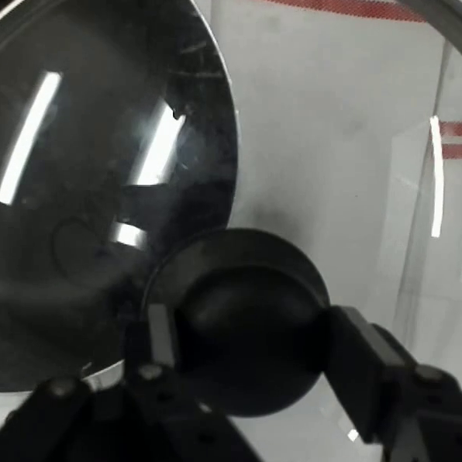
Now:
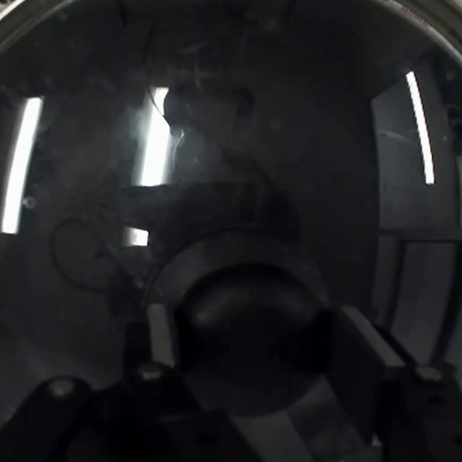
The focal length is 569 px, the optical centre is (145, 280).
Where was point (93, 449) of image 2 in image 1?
on the gripper
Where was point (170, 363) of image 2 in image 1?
on the gripper
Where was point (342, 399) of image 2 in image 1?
on the gripper
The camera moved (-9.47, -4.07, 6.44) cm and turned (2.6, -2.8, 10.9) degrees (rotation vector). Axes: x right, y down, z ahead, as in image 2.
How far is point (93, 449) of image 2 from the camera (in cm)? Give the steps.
Match in image 1: it moves with the camera, so can't triangulate
Depth: about 11.5 cm
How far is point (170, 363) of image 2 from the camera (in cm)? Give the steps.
Match in image 1: it moves with the camera, so can't triangulate
Depth: about 13.1 cm
